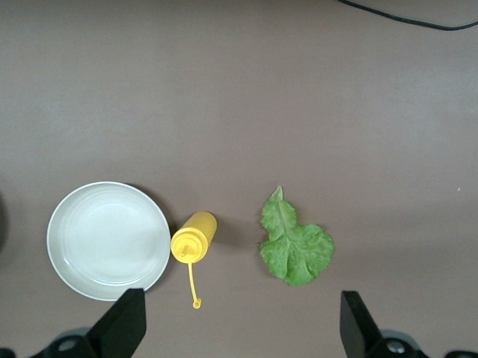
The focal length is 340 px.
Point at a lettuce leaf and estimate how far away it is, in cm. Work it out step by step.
Location: (293, 245)
Edges: (261, 215), (319, 273)
Apparent span = √((319 - 261)² + (273 - 215)²) = 82 px
Physical span ≈ 14.3 cm
Depth = focal length × physical span / apparent span = 340 × 14.3 / 82 = 59.3 cm
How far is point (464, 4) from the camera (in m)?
0.558
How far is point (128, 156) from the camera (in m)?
0.557
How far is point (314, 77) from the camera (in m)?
0.559
